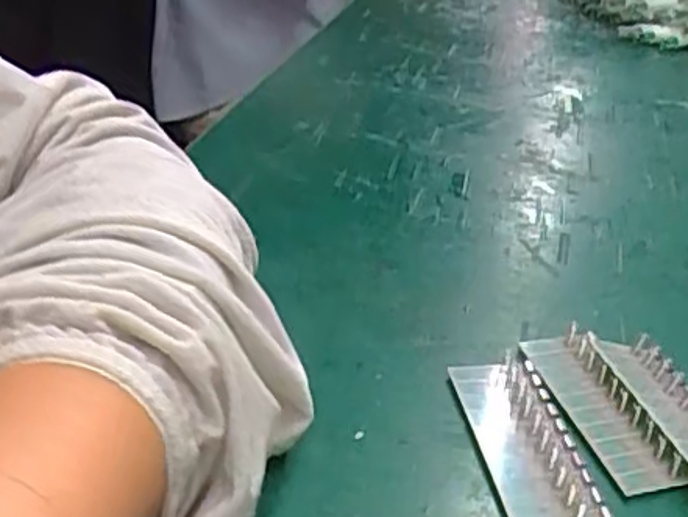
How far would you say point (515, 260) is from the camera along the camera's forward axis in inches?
15.96

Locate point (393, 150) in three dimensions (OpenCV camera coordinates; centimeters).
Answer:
(2.9, -6.1, 50.4)

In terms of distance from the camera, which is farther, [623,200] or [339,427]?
[623,200]

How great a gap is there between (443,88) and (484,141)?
9.3cm

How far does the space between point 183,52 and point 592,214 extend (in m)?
0.821

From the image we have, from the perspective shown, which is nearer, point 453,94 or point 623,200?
point 623,200

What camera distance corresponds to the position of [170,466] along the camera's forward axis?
8.13 inches

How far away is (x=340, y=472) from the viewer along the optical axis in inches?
11.01

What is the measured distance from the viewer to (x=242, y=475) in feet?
0.724

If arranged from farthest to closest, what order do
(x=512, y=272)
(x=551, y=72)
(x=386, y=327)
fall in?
(x=551, y=72) → (x=512, y=272) → (x=386, y=327)

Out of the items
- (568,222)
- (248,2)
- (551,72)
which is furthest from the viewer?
(248,2)

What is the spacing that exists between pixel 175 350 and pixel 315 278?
162mm

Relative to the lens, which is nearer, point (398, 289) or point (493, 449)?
point (493, 449)

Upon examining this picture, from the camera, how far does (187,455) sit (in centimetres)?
21.2

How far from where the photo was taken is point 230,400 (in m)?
0.217

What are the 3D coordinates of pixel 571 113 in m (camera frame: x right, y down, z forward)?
(0.151, -0.096, 0.578)

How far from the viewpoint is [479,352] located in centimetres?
33.8

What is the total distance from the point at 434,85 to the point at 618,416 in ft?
1.153

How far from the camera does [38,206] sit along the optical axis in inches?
9.62

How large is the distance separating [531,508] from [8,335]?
16.0 cm

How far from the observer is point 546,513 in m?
0.269

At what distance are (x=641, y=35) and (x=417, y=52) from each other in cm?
23.4

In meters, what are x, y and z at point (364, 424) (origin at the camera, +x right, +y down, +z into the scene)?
(0.007, 0.056, 0.299)
